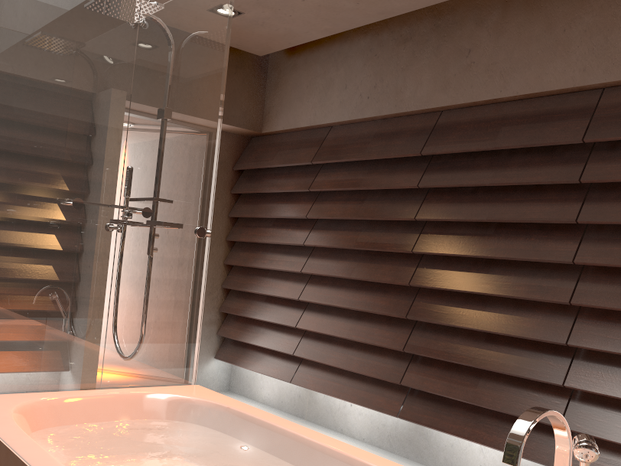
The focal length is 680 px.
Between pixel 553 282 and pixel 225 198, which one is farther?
pixel 225 198

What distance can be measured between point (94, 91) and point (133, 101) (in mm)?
151

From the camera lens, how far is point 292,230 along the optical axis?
4853mm

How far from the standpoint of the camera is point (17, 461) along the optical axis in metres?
1.62

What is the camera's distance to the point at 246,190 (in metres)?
5.26

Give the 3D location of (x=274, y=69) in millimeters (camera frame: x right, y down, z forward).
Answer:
(-276, -1269, 5260)

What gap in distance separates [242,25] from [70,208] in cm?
237

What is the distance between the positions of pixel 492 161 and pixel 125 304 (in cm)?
211

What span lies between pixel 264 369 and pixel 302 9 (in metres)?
2.48

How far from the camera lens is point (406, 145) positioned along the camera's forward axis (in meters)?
4.07

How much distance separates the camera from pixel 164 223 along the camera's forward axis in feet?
8.57

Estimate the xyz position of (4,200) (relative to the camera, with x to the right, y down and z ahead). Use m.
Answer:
(-1.02, -0.11, 2.23)

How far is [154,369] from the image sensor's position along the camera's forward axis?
2.60 meters

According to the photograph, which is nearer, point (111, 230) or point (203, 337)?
point (111, 230)

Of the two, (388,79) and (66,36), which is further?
(388,79)

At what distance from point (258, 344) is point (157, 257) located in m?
2.47

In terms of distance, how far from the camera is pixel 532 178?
3.37 meters

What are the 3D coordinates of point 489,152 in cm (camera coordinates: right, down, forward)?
(97, -44, 370)

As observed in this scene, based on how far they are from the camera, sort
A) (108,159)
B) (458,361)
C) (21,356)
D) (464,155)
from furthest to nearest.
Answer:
(464,155)
(458,361)
(108,159)
(21,356)

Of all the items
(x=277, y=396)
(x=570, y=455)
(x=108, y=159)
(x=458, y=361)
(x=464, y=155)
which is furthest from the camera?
(x=277, y=396)

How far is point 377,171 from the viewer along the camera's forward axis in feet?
14.0

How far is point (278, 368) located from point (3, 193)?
290 centimetres

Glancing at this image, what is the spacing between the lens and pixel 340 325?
435 centimetres
